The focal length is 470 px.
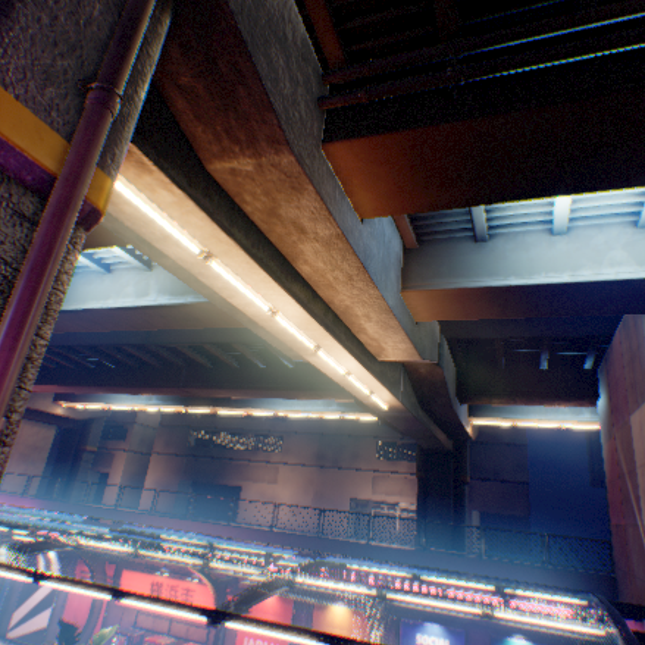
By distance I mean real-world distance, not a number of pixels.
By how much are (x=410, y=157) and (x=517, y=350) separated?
581 inches

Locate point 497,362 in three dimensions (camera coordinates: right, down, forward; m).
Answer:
(7.79, 1.74, 20.60)

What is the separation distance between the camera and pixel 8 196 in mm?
3475

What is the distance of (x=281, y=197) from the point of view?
7.37 meters

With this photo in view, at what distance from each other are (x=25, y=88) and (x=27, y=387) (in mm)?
2184

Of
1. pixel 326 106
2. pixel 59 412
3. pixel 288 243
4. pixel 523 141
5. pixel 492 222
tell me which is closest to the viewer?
pixel 523 141

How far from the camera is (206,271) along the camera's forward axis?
345 inches

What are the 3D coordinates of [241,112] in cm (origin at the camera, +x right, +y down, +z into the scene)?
(-103, -271, 605)

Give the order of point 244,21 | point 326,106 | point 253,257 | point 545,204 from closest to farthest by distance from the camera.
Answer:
1. point 244,21
2. point 326,106
3. point 253,257
4. point 545,204

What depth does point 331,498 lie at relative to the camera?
4342 cm

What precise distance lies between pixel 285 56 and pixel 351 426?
41.3 meters

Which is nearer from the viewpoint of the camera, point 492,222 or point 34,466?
point 492,222

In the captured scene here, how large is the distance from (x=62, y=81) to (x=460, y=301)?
10221 mm

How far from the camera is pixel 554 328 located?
17.6 meters

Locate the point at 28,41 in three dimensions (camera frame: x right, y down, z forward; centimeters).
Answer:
(-216, -207, 351)

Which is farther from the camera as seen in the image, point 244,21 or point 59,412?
point 59,412

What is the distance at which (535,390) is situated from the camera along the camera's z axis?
66.5 feet

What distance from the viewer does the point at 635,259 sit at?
1010 cm

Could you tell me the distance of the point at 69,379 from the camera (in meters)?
31.1

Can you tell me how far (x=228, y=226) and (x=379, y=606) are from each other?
17529mm

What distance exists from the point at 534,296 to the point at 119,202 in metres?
9.33

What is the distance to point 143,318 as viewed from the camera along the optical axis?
16.4 m

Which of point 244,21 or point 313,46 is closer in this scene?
point 244,21
